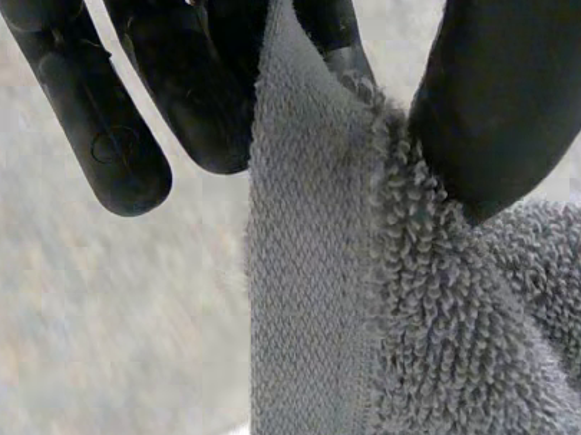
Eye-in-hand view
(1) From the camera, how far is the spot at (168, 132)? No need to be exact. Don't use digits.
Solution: Fifty-six centimetres.
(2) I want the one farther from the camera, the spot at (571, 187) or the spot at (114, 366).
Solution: The spot at (571, 187).
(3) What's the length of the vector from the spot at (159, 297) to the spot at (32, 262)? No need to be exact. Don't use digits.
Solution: Twelve centimetres.
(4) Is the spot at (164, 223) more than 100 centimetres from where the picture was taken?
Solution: No.
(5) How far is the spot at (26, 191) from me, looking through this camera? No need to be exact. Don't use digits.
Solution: Fifty-one centimetres.
